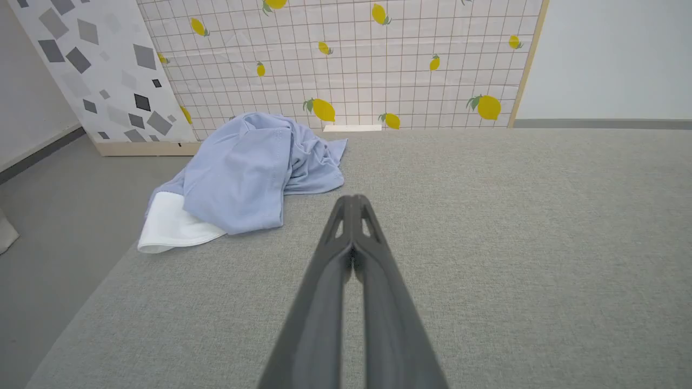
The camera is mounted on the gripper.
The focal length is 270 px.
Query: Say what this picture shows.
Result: A crumpled light blue cloth with a white part lies on a grey surface in front of a gripper, with patterned panels behind it.
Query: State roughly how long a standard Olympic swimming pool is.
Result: An Olympic swimming pool is 50 metres long.
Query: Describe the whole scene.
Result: A dark gripper with its fingers together points out over a grey textured surface. A rumpled pale blue fabric item with a white section lies to the left. Behind it stand a white grid-patterned panel with yellow lemons and another panel with grey squares.
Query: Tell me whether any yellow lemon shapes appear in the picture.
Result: Yes, there are several.
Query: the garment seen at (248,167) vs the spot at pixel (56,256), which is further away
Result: spot at pixel (56,256)
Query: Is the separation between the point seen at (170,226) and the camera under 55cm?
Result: Yep
